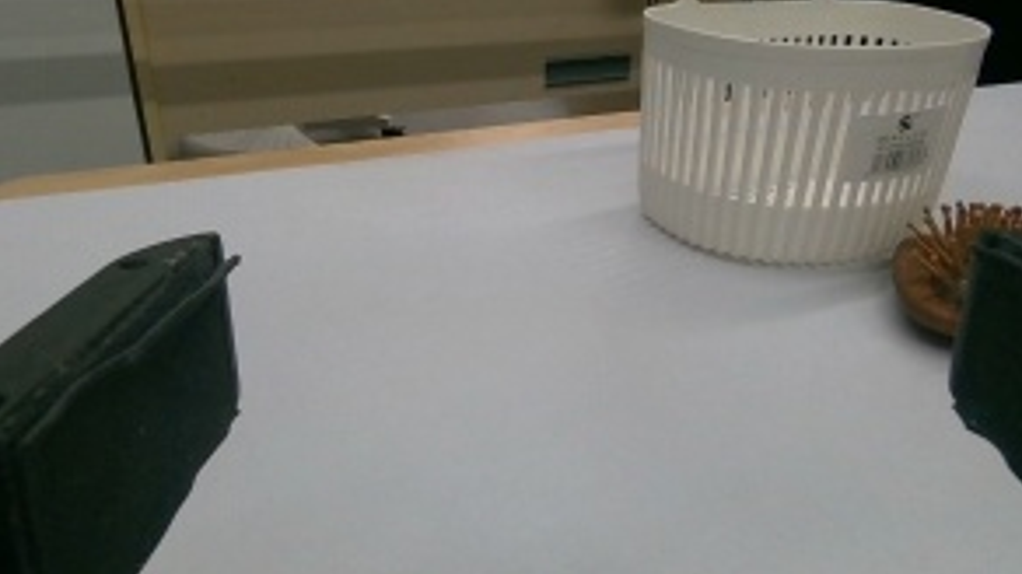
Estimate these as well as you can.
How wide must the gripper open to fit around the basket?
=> about 0.161 m
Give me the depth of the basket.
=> about 0.313 m
